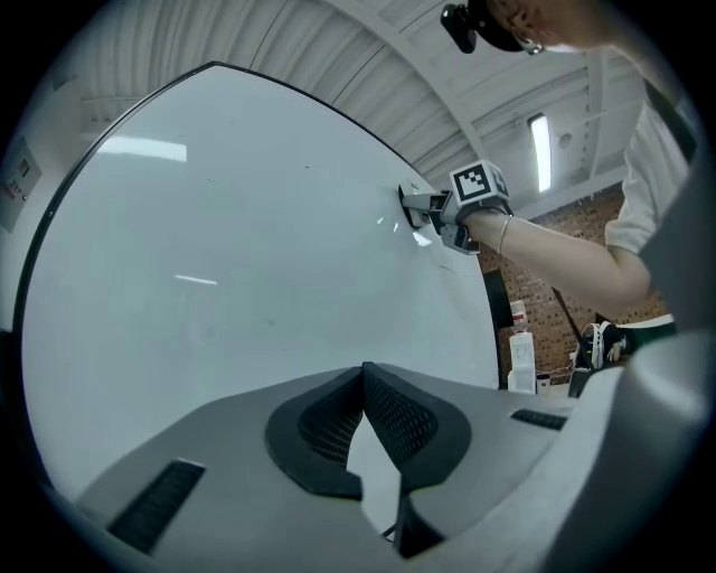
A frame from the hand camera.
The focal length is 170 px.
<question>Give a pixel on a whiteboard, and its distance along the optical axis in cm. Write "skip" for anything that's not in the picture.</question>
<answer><223, 259>, 11.6 centimeters</answer>
